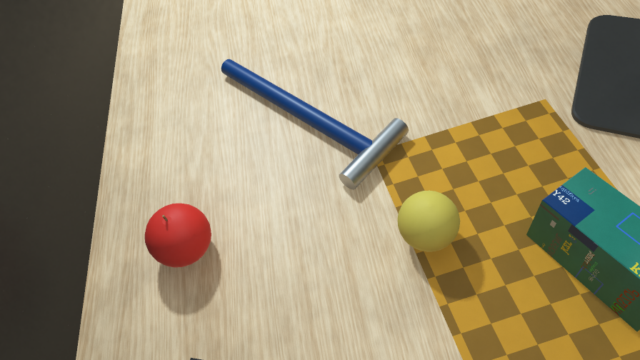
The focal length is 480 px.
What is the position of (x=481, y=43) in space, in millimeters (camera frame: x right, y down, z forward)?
(242, -205, 719)

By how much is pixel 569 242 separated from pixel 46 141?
583 mm

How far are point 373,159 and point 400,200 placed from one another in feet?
0.198

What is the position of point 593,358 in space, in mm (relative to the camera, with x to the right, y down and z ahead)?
(261, 170, 457)

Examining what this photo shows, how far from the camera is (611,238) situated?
17.47 inches

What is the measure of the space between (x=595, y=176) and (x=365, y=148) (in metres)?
0.254

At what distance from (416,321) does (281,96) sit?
1.163ft

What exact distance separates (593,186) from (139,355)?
1.650ft

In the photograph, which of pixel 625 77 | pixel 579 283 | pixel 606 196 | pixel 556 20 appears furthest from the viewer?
pixel 556 20

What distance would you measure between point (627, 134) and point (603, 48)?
0.149 meters

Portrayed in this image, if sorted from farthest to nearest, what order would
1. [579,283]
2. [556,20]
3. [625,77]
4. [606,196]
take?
[556,20], [625,77], [579,283], [606,196]

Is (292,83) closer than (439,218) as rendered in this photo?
No

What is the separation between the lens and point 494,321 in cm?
48.9

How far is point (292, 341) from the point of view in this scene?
1.660 ft

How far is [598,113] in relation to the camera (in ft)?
1.983

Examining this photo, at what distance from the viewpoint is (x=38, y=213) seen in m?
0.517

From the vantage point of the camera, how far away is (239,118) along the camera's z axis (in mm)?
699

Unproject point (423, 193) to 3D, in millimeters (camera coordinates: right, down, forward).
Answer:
(111, 15, 514)

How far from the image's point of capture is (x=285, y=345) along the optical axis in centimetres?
50.5

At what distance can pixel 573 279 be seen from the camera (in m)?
0.502

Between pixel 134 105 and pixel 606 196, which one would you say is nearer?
pixel 606 196

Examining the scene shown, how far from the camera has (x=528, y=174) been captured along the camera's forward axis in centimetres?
58.0

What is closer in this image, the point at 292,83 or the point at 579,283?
the point at 579,283
